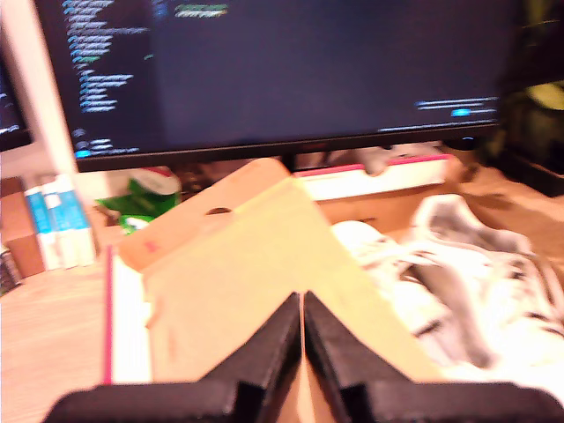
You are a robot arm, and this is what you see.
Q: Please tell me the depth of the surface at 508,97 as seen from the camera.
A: 61.6 centimetres
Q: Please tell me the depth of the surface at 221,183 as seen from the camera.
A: 44.6 centimetres
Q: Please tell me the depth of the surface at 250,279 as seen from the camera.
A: 36.5 centimetres
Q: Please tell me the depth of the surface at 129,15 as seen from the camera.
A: 38.6 centimetres
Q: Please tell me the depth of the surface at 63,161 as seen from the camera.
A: 55.6 centimetres
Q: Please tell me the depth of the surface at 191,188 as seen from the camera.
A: 62.1 centimetres
